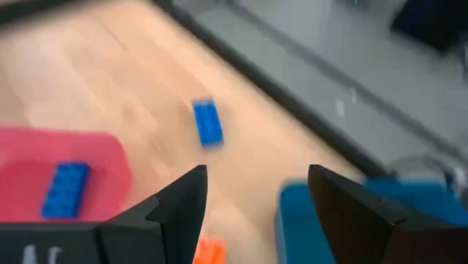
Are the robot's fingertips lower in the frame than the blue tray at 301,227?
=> No.
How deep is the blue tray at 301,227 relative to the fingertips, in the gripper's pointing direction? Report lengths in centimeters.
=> To be level with the blue tray at 301,227, the gripper must still advance 12.3 centimeters.
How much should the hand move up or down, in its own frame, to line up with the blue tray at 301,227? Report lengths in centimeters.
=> In the end effector's frame, the blue tray at 301,227's up/down displacement from the approach line is 14.3 centimeters down.
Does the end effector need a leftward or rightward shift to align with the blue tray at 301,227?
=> To grasp the blue tray at 301,227, the jaws have to slide right.
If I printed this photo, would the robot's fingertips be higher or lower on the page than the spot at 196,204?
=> In the photo, the robot's fingertips appear higher than the spot at 196,204.
